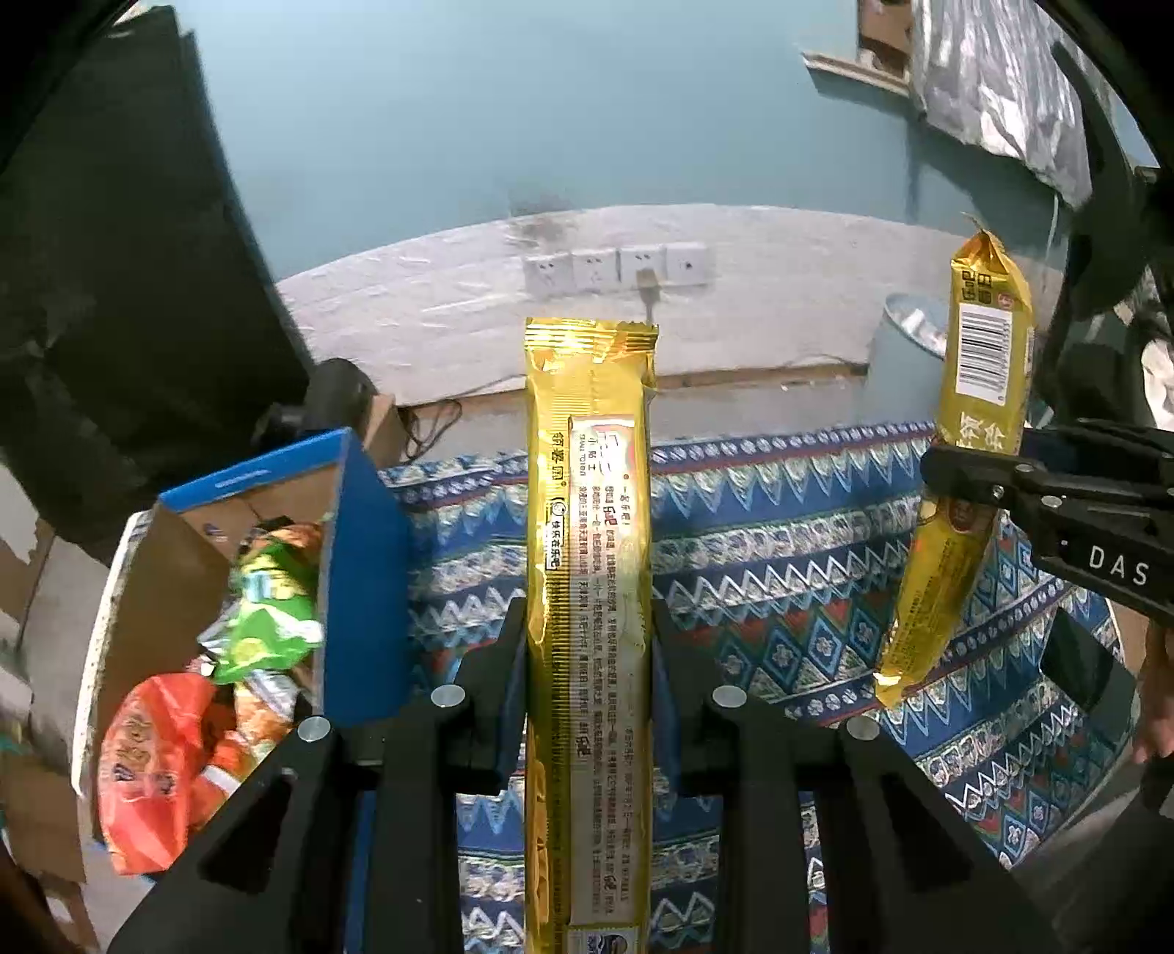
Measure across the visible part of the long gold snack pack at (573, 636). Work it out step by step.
Physical span ≈ 2.8 cm
Endpoints: (528, 636), (650, 636)
Apparent span = 650 - 528 = 122 px
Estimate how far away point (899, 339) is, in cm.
64.0
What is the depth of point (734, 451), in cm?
34.2
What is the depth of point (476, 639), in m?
0.269
